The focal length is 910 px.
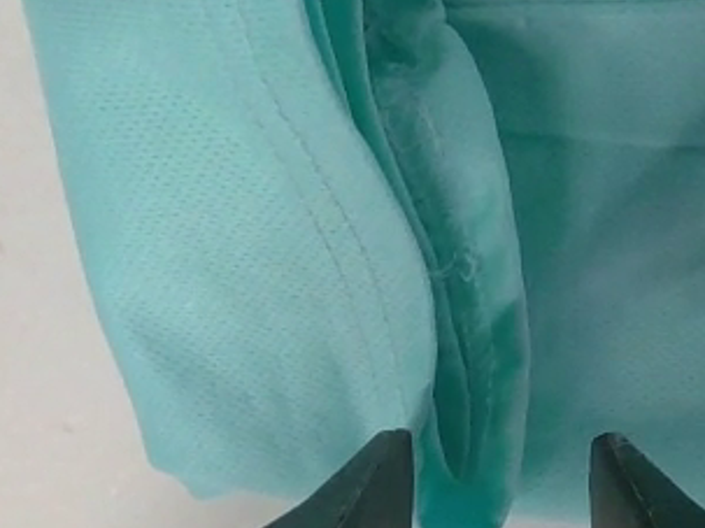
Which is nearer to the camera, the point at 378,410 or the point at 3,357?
the point at 378,410

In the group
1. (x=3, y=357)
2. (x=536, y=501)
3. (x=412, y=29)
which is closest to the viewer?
(x=412, y=29)

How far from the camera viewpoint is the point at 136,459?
0.223 metres

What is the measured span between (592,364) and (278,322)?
0.200 ft

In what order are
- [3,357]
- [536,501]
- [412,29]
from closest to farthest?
1. [412,29]
2. [536,501]
3. [3,357]

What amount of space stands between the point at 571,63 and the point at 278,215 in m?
0.055

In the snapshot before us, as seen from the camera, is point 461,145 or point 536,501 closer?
point 461,145

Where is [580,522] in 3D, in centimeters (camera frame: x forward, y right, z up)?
(18.8, 4.9, -5.5)

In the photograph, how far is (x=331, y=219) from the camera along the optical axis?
0.142 m

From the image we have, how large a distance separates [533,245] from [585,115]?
0.026m

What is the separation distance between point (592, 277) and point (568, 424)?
32 millimetres

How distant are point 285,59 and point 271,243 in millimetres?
30

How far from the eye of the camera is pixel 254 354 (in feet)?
0.527

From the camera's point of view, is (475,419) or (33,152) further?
(33,152)

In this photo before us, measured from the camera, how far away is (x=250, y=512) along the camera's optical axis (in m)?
0.218

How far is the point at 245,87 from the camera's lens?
0.452 feet

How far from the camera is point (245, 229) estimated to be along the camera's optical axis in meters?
0.150

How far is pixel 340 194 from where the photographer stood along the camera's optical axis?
13.9cm

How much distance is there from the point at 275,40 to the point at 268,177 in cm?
2.1

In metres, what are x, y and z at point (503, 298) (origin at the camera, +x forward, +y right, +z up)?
(0.151, 0.025, -0.005)

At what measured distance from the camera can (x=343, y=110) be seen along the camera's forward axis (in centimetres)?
13.3

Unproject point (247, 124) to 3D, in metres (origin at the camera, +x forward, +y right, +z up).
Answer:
(0.141, -0.015, 0.021)

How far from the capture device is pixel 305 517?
104 millimetres
